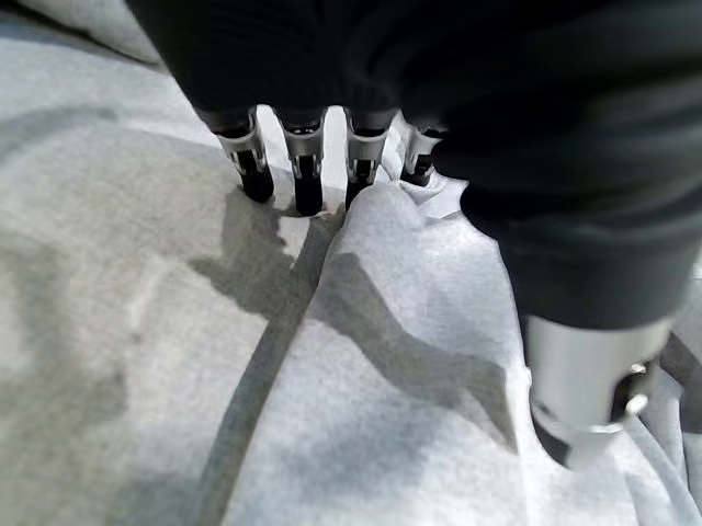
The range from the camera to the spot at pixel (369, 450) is 3.5 inches.
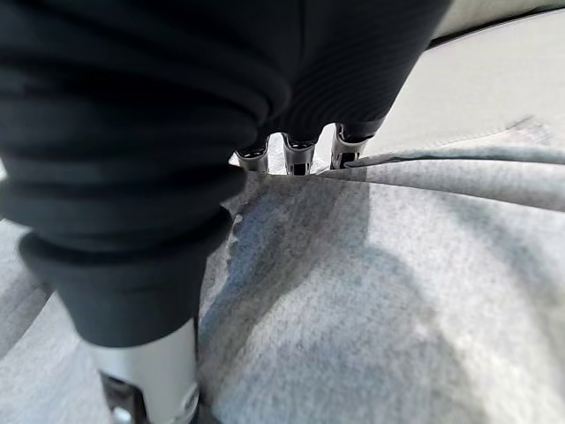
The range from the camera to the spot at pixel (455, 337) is 3.9 inches.
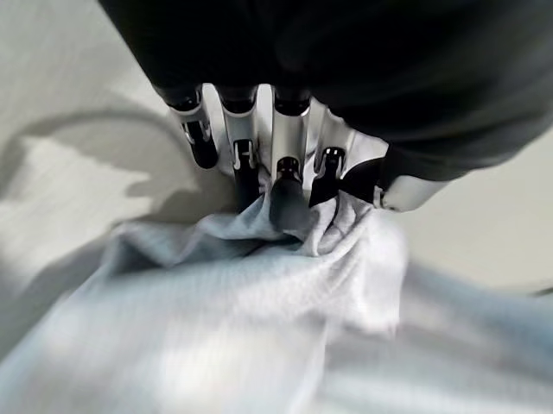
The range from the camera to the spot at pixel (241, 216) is 5.5 inches.
